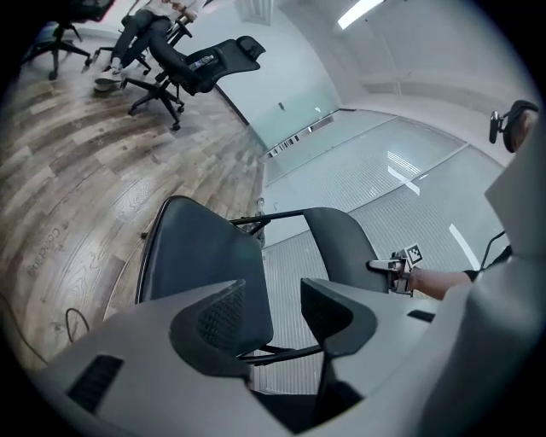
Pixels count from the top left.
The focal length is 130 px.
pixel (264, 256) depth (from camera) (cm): 112.1
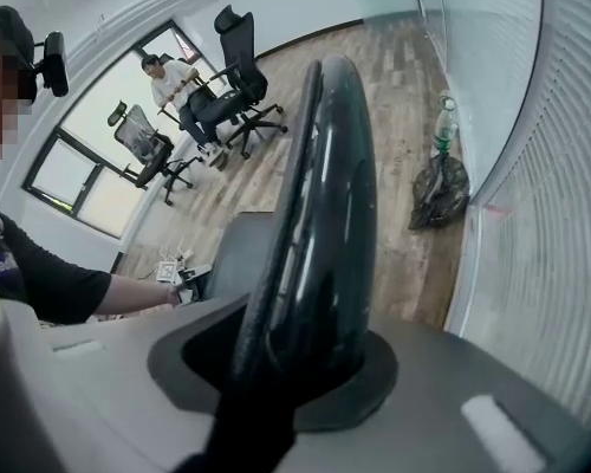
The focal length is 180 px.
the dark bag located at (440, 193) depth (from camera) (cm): 60.8
